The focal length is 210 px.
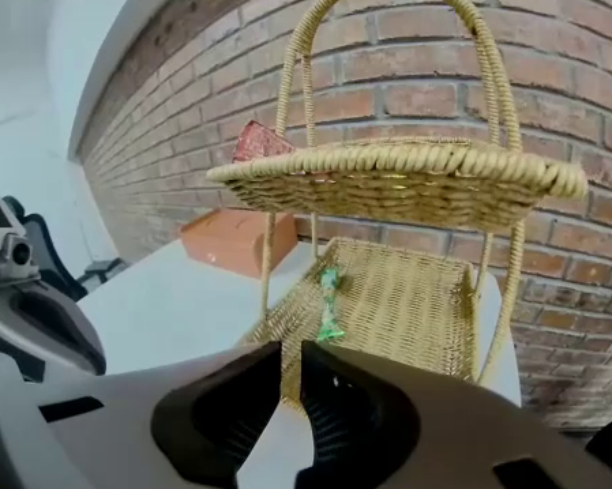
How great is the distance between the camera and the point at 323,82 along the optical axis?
292 mm

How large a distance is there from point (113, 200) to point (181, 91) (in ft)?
4.386

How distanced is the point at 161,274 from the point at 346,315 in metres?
0.422

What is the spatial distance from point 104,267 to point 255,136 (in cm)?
115.2

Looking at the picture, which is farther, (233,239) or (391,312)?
(233,239)

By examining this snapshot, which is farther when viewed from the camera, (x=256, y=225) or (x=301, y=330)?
(x=256, y=225)

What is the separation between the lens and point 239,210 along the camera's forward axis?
1.695ft

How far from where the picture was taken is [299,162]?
72mm

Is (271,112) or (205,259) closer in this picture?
(271,112)

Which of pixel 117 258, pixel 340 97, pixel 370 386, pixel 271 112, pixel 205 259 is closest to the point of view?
pixel 370 386

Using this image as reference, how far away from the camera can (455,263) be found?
10.29 inches

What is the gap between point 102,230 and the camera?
1857 mm

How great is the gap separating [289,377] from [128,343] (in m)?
0.277

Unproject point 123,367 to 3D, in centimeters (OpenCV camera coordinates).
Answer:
(-26.3, 18.3, 21.0)

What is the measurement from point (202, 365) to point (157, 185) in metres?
0.899

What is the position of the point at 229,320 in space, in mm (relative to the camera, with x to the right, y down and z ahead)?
(-115, 117, 291)

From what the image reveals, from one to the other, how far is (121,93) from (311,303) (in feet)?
3.605

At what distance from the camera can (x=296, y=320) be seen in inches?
9.74

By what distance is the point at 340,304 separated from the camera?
0.275 metres

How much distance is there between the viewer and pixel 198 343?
254 mm

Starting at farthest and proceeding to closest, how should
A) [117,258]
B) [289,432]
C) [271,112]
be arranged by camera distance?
[117,258], [271,112], [289,432]

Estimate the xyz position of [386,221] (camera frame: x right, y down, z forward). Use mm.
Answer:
(152, -43, 377)

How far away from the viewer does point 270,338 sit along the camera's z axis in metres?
0.216
